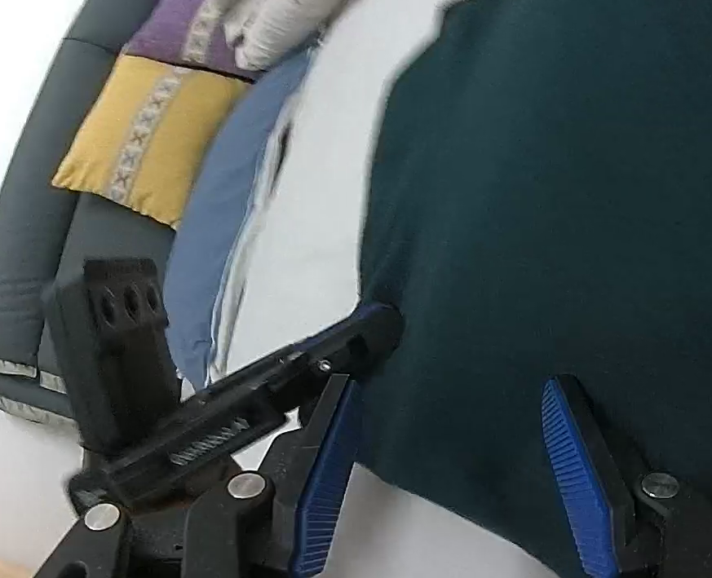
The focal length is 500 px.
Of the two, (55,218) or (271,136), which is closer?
(271,136)

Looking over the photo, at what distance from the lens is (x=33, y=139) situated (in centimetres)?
132.8

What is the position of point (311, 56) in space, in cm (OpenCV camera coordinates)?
(-11.1, -48.8, 100.6)

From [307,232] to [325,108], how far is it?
0.731 feet

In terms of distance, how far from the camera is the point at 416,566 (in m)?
0.221

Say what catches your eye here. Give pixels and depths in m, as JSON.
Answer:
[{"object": "blue pillow", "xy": [242, 193], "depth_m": 1.014}, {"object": "grey headboard", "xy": [24, 226], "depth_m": 1.278}]

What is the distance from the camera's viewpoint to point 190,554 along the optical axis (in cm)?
6.9

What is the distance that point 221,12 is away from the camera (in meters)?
1.096

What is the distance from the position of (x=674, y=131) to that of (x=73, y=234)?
5.075ft

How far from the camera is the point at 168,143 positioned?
1.240 meters

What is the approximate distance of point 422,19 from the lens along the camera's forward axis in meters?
0.422

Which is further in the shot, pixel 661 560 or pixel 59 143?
pixel 59 143

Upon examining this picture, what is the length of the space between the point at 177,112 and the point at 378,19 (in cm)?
85.5

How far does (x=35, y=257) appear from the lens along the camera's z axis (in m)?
1.281

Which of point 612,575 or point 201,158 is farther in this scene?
point 201,158

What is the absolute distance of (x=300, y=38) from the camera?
3.339 feet

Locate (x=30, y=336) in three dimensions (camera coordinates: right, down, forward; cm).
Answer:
(-94.9, 13.7, 124.8)

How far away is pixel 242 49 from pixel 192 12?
1.042 ft
